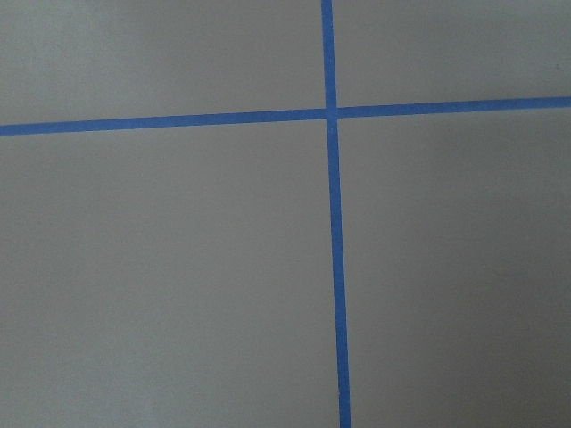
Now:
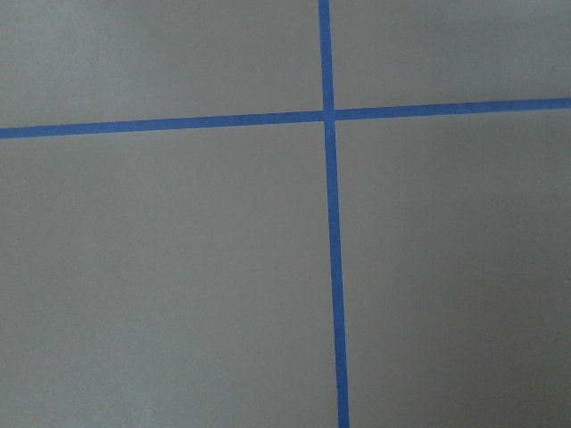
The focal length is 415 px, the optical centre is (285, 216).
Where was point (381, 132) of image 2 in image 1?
[383, 130]
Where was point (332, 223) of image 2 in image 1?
[334, 222]
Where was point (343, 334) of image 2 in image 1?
[345, 334]
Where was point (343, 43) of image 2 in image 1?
[345, 40]
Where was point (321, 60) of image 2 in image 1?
[324, 57]
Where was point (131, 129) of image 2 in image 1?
[132, 127]
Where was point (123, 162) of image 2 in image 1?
[124, 160]
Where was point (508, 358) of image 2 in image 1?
[510, 357]
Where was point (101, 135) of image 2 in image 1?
[102, 132]
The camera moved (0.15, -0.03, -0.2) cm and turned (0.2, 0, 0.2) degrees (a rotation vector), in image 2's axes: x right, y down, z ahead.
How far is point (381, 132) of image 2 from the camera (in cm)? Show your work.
In image 1: (383, 130)
Lens distortion: small
With the camera's turn undone = (383, 130) rotated by (-0.2, 0, -0.2) degrees = (383, 131)
Parallax in x = 383 - 381 = 2 px, too small to triangulate
Depth ≈ 37.7 cm
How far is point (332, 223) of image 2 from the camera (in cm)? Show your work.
In image 1: (334, 222)
Lens distortion: small
With the camera's turn undone = (334, 222) rotated by (-0.2, 0, -0.2) degrees = (334, 223)
Parallax in x = 334 - 332 = 2 px, too small to triangulate
Depth ≈ 37.8 cm
